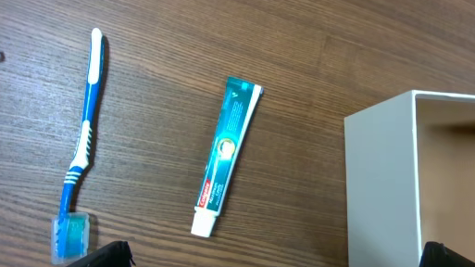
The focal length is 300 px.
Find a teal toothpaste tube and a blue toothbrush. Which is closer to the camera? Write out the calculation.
Teal toothpaste tube: pixel (243, 92), depth ≈ 27.7 cm
Blue toothbrush: pixel (71, 222), depth ≈ 22.4 cm
Depths: 22.4 < 27.7
Closer: blue toothbrush
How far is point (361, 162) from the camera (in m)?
0.271
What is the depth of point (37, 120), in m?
0.235
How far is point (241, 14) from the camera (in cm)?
29.4
